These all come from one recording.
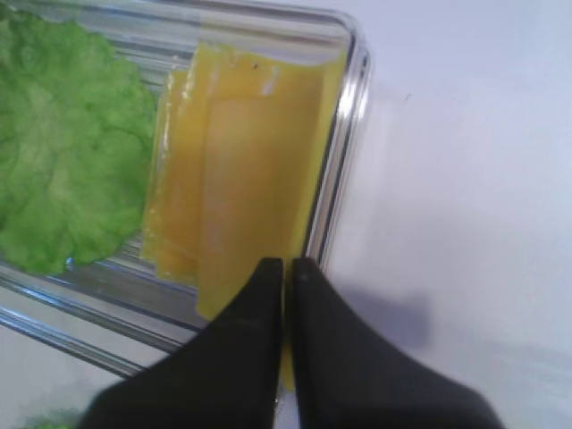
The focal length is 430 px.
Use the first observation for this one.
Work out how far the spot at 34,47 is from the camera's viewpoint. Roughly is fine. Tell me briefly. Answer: Looks like 0.21 meters.
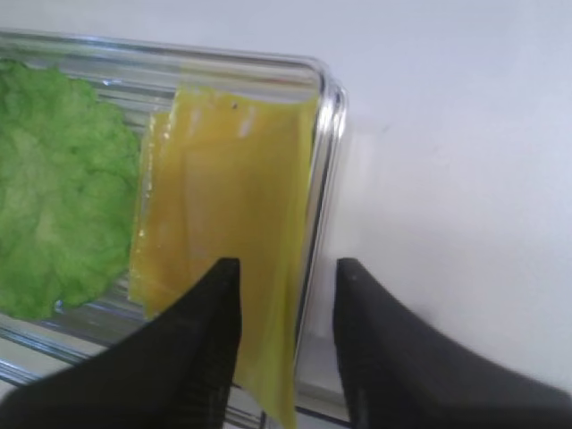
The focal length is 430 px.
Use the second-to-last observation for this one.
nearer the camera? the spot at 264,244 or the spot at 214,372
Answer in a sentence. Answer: It looks like the spot at 214,372 is nearer.
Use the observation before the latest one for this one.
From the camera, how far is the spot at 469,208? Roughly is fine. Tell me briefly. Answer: Roughly 0.18 meters.
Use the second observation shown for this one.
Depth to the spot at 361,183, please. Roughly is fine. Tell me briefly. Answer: 0.20 meters, roughly.
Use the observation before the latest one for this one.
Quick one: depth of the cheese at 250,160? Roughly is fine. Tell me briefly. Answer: 0.16 meters or so.
